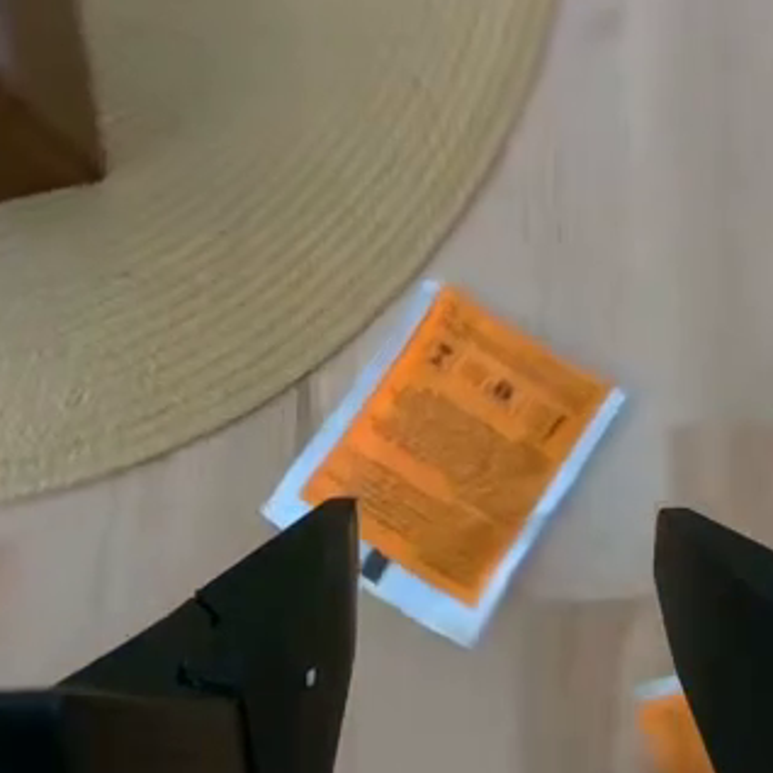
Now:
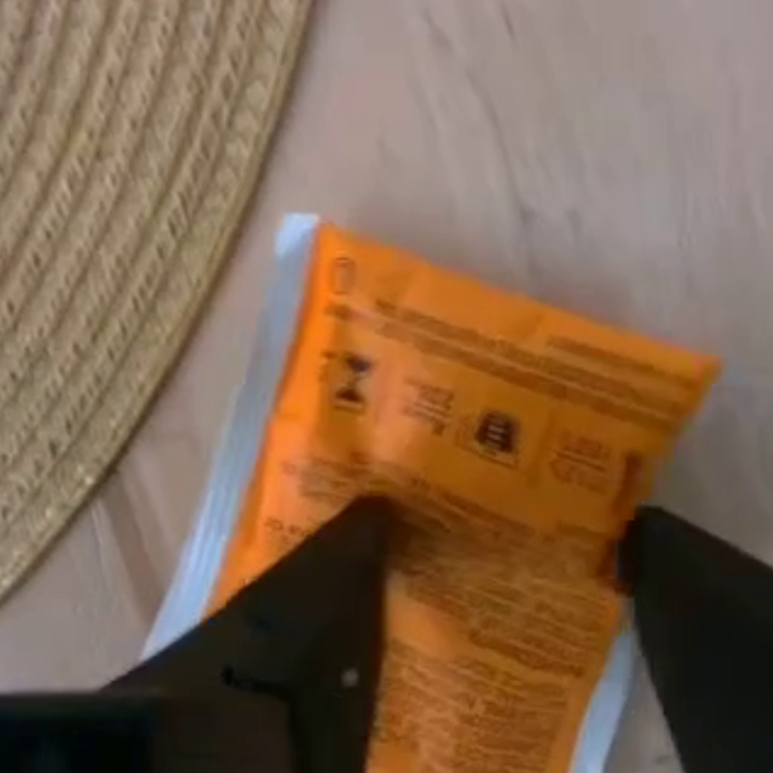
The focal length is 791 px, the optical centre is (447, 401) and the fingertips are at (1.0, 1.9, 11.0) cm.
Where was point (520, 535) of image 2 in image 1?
[500, 441]
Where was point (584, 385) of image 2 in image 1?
[548, 381]
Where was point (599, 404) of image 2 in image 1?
[552, 391]
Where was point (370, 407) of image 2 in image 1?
[444, 368]
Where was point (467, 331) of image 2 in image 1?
[501, 346]
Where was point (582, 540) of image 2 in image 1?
[526, 451]
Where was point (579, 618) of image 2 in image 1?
[513, 501]
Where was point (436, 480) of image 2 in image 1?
[465, 406]
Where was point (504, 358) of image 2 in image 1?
[514, 361]
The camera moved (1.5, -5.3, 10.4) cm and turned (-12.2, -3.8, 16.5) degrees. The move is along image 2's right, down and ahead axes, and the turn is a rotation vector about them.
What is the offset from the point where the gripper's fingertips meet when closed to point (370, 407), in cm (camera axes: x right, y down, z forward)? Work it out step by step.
Same point in image 1: (444, 368)
Lens distortion: small
Corrected for the turn = (444, 368) rotated by (12.2, 3.8, -16.5) degrees = (462, 192)
Disparity in y = 192 - 407 = -215 px
Pixels from centre = 192 - 401 = -209 px
Depth = (focal length * move down - pixels from centre * move ahead) / disparity = (791 * (-5.3) - (-209) * 10.4) / (-215) = (-4192.3 - (-2173.6)) / (-215) = -2018.7 / (-215) = 9.4 cm
Right of the camera = (x - centre x) * depth / focal length = (370 - 447) * 9.4 / 791 = -0.9 cm
Down from the camera = (y - centre y) * depth / focal length = (407 - 401) * 9.4 / 791 = 0.1 cm
From the fingertips = (right, down, depth) - fingertips = (-0.9, 0.1, 9.4) - (1.0, 1.9, 11.0) = (-1.9, -1.8, -1.6) cm
Between the fingers? no
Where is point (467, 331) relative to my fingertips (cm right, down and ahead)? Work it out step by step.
Same point in image 1: (501, 346)
Lens distortion: small
Corrected for the turn = (501, 346) rotated by (12.2, 3.8, -16.5) degrees = (513, 151)
Disparity in y = 151 - 331 = -180 px
Pixels from centre = 151 - 401 = -250 px
Depth = (focal length * move down - pixels from centre * move ahead) / disparity = (791 * (-5.3) - (-250) * 10.4) / (-180) = (-4192.3 - (-2600)) / (-180) = -1592.3 / (-180) = 8.8 cm
Right of the camera = (x - centre x) * depth / focal length = (467 - 447) * 8.8 / 791 = 0.2 cm
Down from the camera = (y - centre y) * depth / focal length = (331 - 401) * 8.8 / 791 = -0.8 cm
From the fingertips = (right, down, depth) - fingertips = (0.2, -0.8, 8.8) - (1.0, 1.9, 11.0) = (-0.8, -2.7, -2.2) cm
Between the fingers? no
